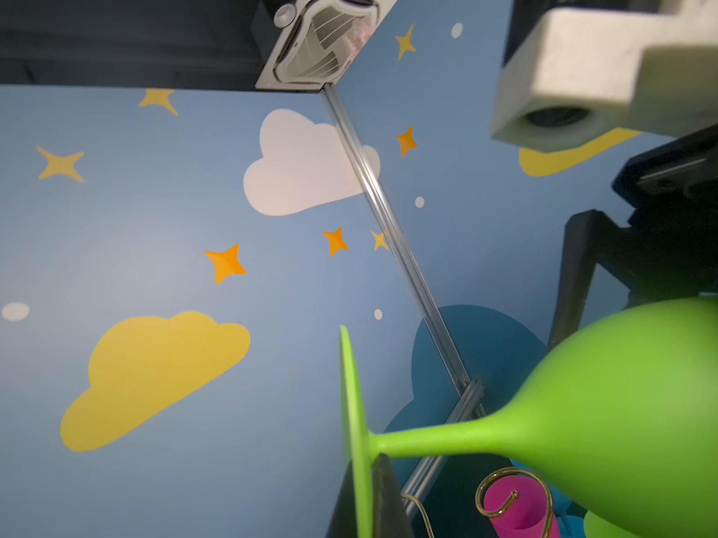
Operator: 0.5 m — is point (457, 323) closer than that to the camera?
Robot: No
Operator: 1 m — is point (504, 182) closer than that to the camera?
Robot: Yes
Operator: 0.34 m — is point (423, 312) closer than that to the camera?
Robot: No
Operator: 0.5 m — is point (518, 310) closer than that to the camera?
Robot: No
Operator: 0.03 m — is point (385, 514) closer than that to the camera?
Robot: No
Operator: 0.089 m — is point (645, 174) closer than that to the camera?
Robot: No
